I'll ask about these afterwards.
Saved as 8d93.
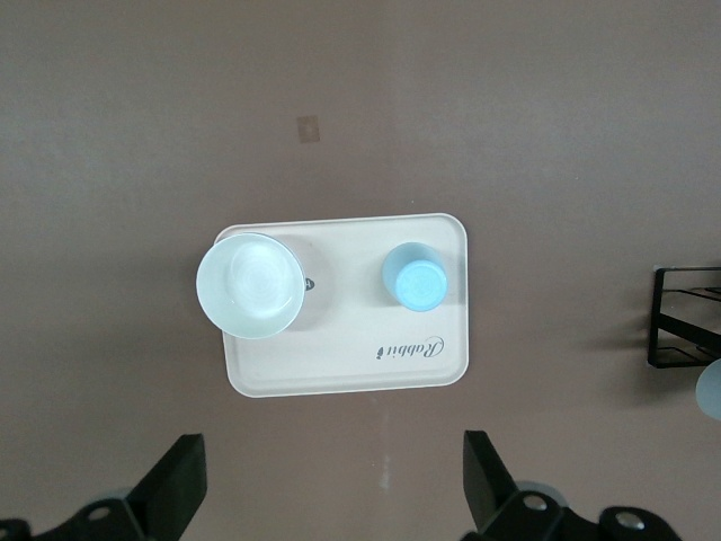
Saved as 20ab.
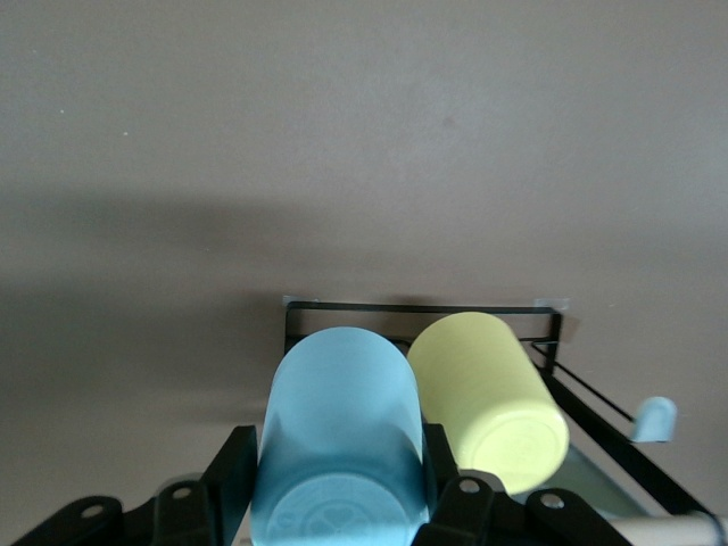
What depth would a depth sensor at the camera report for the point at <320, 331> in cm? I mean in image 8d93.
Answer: 55.5
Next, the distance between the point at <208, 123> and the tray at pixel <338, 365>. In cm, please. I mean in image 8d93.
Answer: 33.4
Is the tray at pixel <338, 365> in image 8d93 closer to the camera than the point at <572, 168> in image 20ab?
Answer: Nope
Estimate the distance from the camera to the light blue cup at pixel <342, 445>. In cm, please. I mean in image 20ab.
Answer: 13.6
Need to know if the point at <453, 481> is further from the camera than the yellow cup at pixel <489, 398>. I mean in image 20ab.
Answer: Nope
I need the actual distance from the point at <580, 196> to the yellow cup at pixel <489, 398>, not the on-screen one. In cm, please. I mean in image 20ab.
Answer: 22.3
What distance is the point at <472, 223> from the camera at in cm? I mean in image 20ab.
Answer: 35.5
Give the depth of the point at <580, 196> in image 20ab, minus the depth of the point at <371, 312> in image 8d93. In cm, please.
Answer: -19.0
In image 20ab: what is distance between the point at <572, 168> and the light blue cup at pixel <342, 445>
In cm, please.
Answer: 31.4
